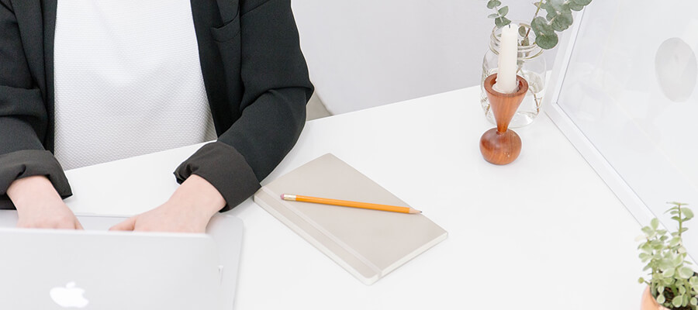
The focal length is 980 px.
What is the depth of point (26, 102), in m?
1.447
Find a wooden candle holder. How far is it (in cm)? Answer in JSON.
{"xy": [503, 114], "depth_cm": 134.8}
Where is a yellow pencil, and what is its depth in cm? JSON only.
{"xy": [348, 203], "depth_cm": 129.4}
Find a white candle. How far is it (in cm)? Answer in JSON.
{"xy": [508, 60], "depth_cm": 131.3}
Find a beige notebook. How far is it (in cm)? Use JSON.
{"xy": [345, 224], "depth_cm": 126.9}
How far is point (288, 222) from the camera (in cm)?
128.2
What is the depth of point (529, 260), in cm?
123.0
